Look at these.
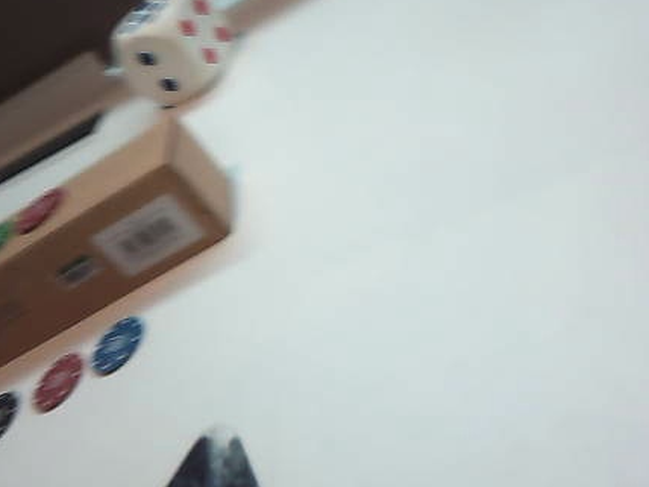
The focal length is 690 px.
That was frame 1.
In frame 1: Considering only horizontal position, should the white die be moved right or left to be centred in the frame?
right

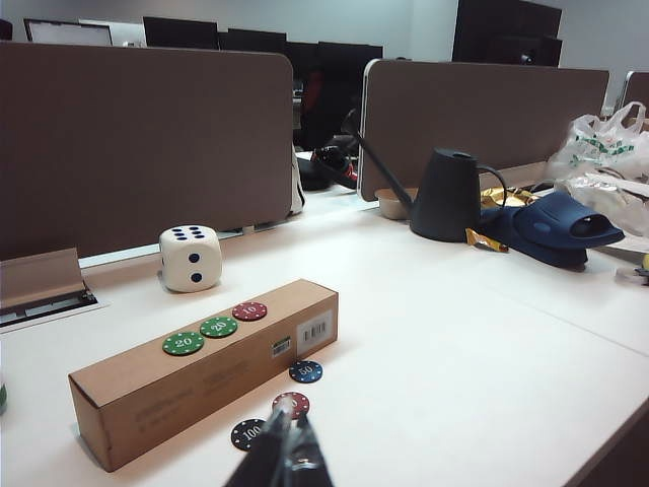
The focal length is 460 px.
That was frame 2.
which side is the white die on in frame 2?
left

